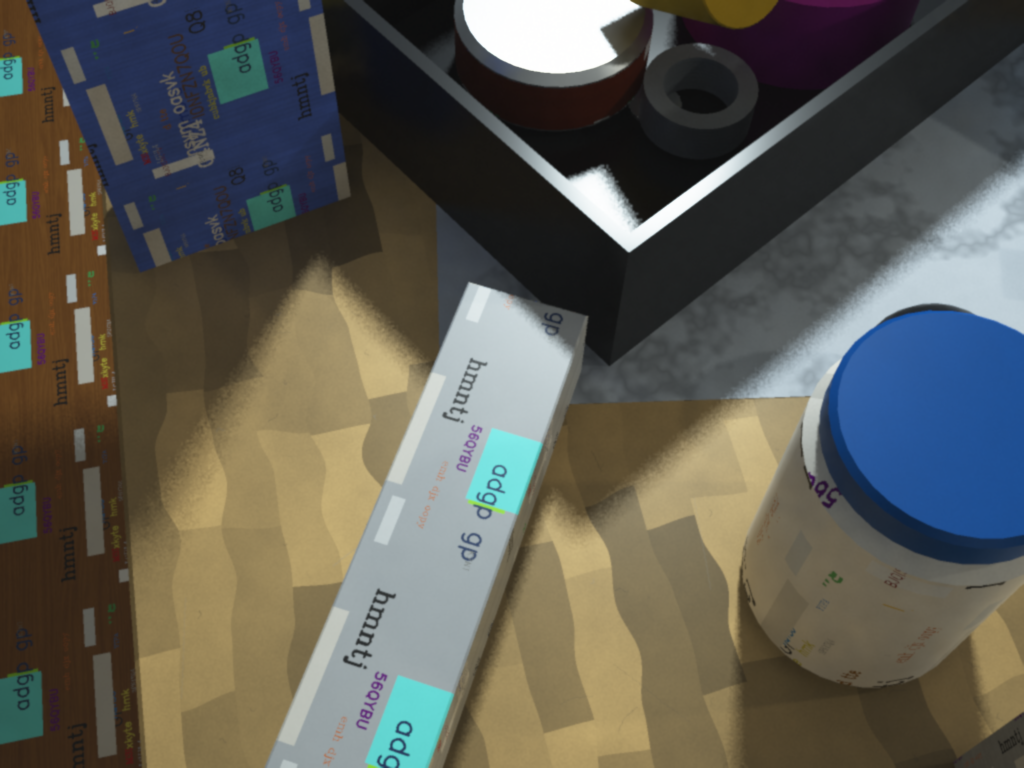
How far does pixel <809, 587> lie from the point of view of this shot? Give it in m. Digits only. 0.374
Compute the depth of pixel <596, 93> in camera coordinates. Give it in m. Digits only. 0.513
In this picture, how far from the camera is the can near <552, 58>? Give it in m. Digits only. 0.507
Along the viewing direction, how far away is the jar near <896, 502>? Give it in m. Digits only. 0.320
